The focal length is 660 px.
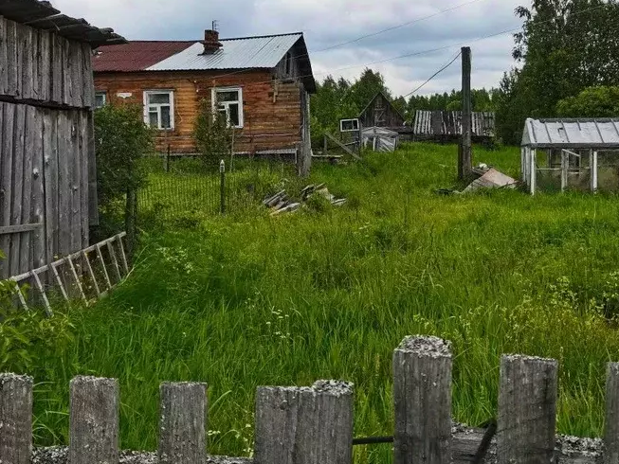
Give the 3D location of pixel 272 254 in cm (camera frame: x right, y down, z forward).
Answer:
(-52, 31, 954)

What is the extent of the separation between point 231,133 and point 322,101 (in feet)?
106

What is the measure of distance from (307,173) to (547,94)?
2190 centimetres

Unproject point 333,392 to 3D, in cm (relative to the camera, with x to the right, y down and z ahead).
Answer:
(6, 37, 156)

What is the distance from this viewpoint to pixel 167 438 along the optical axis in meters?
1.63

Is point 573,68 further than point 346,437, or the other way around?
point 573,68

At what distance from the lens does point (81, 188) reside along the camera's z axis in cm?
931

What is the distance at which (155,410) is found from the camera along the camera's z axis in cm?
397

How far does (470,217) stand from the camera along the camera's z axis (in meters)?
14.1

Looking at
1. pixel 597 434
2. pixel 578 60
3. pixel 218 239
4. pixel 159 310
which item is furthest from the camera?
pixel 578 60

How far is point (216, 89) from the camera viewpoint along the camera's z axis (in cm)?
2368

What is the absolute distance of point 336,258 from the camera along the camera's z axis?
9.11 metres

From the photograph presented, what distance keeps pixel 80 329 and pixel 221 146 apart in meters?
17.1

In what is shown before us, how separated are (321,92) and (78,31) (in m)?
50.6

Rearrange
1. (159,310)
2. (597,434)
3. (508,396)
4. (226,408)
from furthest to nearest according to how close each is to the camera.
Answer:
(159,310) > (226,408) > (597,434) > (508,396)

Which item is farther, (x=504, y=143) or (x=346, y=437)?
(x=504, y=143)

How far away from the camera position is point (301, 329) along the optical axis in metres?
6.10

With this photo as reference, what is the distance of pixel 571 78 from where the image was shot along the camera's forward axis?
3913 cm

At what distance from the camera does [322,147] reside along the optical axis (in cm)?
3139

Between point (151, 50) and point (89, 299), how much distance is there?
19.5 metres

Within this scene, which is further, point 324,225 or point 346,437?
point 324,225

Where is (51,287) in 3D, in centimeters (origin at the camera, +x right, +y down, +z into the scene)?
(-302, 64, 802)

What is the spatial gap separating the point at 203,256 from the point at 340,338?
3352 millimetres
